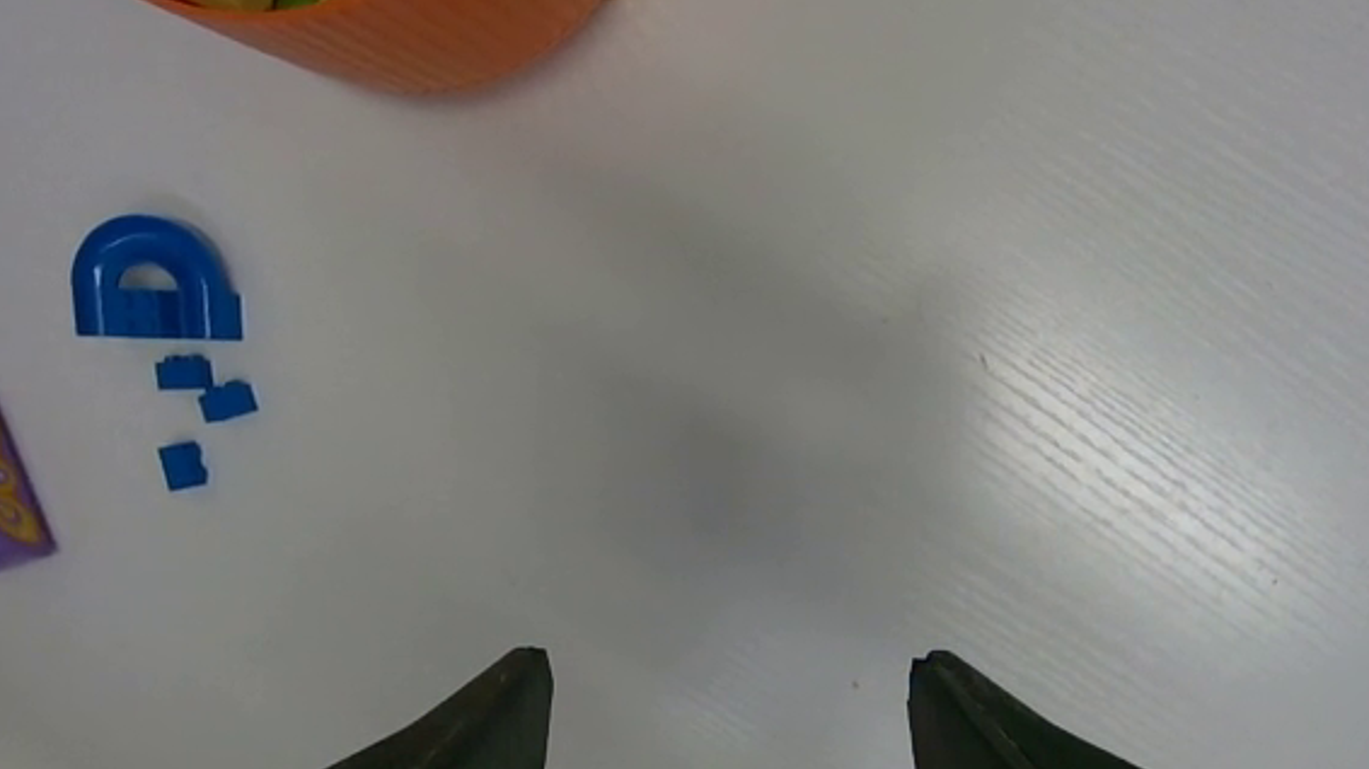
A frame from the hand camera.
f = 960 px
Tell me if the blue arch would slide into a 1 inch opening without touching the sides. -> no
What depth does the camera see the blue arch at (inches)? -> 12.2 inches
